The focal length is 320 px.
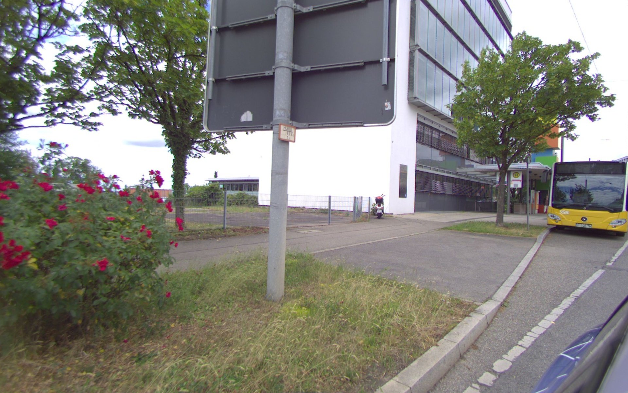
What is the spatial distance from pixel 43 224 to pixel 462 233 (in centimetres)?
1160

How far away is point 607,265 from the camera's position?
7.50 metres

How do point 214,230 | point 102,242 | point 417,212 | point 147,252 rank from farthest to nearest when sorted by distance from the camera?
1. point 417,212
2. point 214,230
3. point 147,252
4. point 102,242

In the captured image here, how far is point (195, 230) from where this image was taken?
29.8 ft

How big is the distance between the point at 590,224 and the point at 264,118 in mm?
14622

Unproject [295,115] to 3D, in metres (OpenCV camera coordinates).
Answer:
(-0.20, -1.00, 4.34)

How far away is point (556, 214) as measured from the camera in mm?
13731

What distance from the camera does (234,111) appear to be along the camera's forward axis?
15.3ft

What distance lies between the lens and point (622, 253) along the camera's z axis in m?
9.18

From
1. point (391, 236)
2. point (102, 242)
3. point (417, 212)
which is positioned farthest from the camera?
point (417, 212)

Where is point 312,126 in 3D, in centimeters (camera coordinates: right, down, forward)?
(3, -82, 419)

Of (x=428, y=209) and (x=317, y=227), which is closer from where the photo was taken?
(x=317, y=227)

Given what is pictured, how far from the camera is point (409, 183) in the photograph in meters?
20.8

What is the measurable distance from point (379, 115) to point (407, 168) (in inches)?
683

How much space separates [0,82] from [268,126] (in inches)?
216

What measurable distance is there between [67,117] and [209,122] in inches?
204

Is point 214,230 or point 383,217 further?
point 383,217

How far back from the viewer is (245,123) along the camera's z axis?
4.58 metres

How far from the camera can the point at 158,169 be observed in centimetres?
330

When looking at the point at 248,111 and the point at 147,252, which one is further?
the point at 147,252

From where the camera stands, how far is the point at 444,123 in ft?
81.4

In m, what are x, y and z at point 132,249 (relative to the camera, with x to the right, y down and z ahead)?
(-3.87, 1.19, 7.09)

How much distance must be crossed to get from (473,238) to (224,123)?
29.1ft
